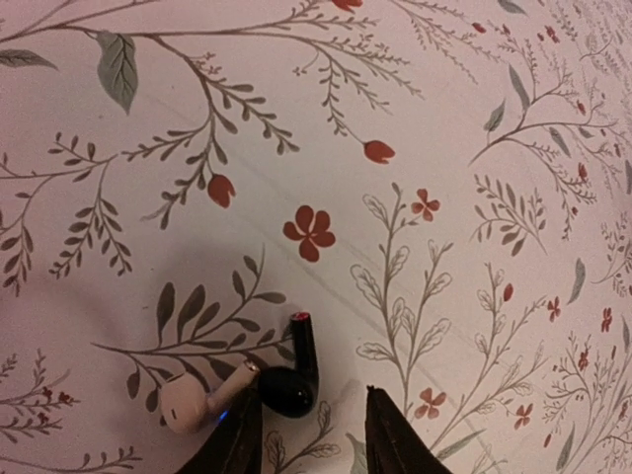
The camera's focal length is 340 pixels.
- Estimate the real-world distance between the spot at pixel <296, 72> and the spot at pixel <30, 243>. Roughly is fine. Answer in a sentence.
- The direct distance between the spot at pixel <296, 72> and the spot at pixel <30, 243> works out to 0.11 m.
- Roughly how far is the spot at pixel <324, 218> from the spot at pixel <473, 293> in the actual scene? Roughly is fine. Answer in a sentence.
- A string stretched from the spot at pixel <324, 218> to the spot at pixel <473, 293> would measure 0.07 m.
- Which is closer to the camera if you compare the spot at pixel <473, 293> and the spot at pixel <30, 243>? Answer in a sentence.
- Comparing the spot at pixel <473, 293> and the spot at pixel <30, 243>, the smaller distance from the camera belongs to the spot at pixel <30, 243>.
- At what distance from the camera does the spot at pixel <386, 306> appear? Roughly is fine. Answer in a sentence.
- The spot at pixel <386, 306> sits 0.11 m from the camera.
